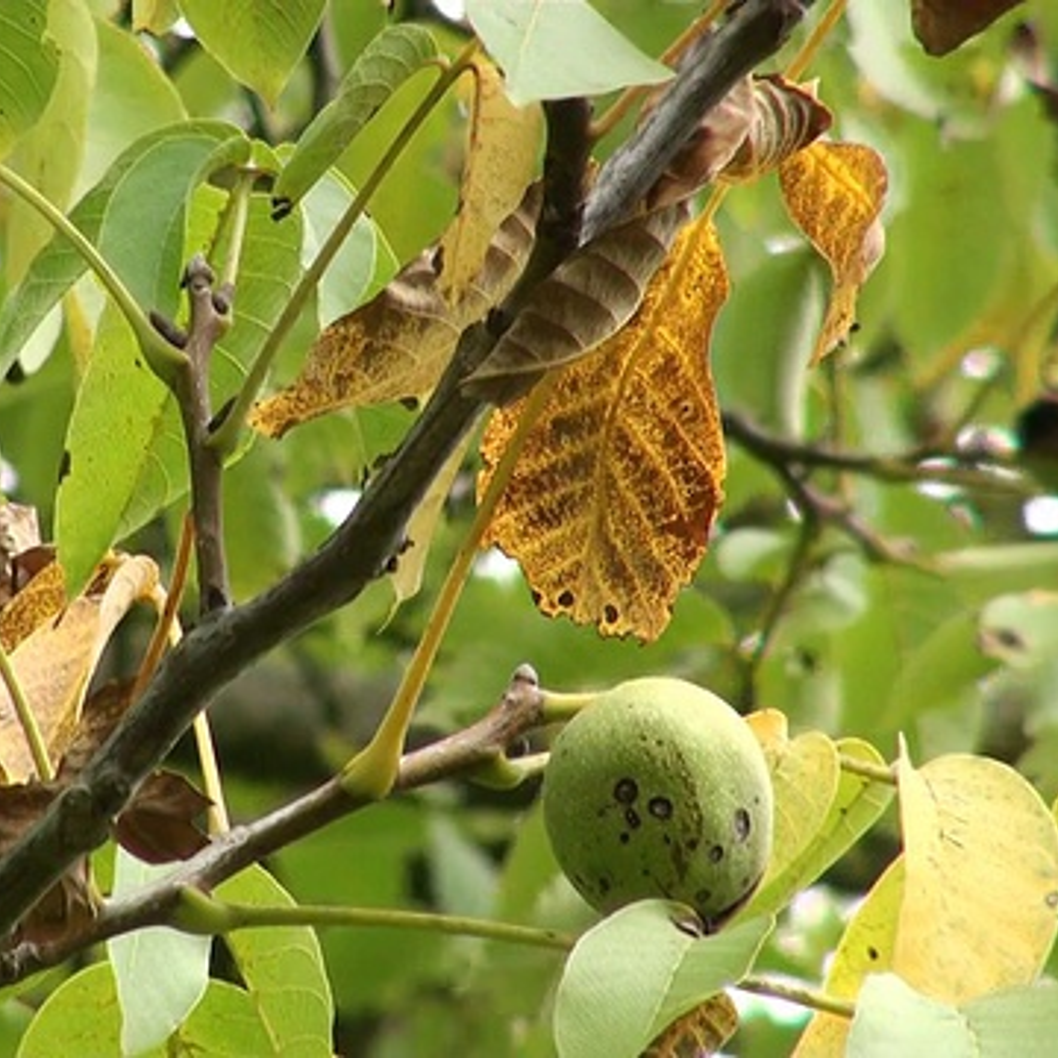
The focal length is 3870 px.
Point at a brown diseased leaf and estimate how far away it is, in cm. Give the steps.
Position in the image: (624, 459)
Edges: (571, 618), (703, 224)
Size in pixels = √((703 − 571)² + (618 − 224)²) = 416 px
Physical size ≈ 8.6 cm
Depth = focal length × physical size ÷ size in pixels = 3870 × 8.6 ÷ 416 = 80.0 cm
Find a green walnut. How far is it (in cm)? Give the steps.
Position in the image: (659, 800)
Edges: (586, 709), (742, 900)
Size in pixels = √((742 − 586)² + (900 − 709)²) = 247 px
Physical size ≈ 4.9 cm
Depth = focal length × physical size ÷ size in pixels = 3870 × 4.9 ÷ 247 = 76.8 cm
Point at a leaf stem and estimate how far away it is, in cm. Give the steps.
Position in the image: (330, 251)
Edges: (213, 445), (474, 39)
Size in pixels = √((474 − 213)² + (445 − 39)²) = 483 px
Physical size ≈ 9.2 cm
Depth = focal length × physical size ÷ size in pixels = 3870 × 9.2 ÷ 483 = 73.7 cm
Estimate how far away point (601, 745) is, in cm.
77.1
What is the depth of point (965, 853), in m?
0.767
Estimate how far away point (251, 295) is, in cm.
84.7
